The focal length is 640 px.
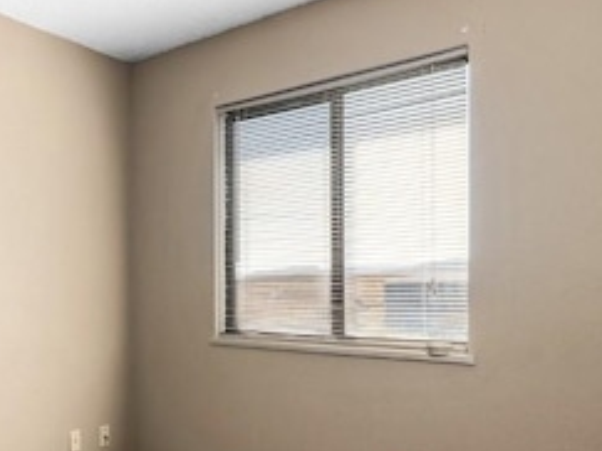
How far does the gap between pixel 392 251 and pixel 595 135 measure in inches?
31.4

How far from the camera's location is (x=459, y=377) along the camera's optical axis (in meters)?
2.67

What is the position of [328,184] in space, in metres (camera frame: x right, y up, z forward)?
(0.08, 0.17, 3.11)

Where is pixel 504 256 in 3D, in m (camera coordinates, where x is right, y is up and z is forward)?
(0.69, -0.14, 2.64)

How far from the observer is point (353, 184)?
3.04m

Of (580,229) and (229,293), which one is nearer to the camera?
(580,229)

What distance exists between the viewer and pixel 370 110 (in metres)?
3.02

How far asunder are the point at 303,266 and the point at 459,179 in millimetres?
771

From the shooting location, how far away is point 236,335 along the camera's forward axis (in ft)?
10.6

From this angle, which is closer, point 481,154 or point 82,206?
point 481,154

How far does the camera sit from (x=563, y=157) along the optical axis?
258 centimetres

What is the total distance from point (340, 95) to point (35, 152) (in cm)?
147

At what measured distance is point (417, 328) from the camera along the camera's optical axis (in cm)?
283

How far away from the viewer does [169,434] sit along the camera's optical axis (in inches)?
131

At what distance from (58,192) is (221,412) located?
141 cm

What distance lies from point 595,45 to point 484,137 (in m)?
0.42

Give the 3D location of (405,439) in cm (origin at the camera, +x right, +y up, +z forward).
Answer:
(39, -89, 273)

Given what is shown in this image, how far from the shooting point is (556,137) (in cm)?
259

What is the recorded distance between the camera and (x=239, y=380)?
315cm

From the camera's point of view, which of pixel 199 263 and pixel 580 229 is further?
pixel 199 263

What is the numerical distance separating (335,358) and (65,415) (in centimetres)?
140
